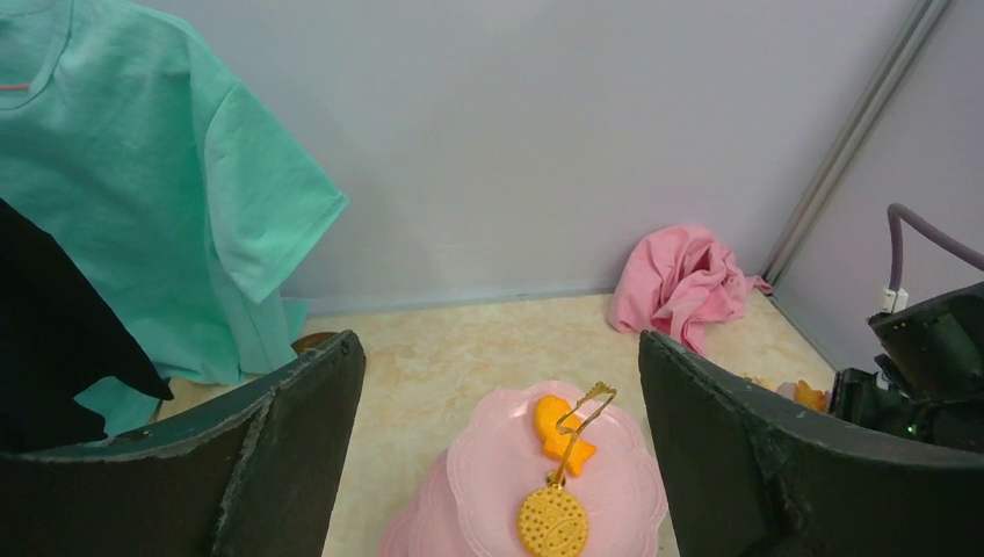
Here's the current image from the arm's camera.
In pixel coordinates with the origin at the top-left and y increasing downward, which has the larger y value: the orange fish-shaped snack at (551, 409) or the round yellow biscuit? The round yellow biscuit.
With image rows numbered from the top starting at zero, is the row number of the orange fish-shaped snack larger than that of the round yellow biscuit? No.
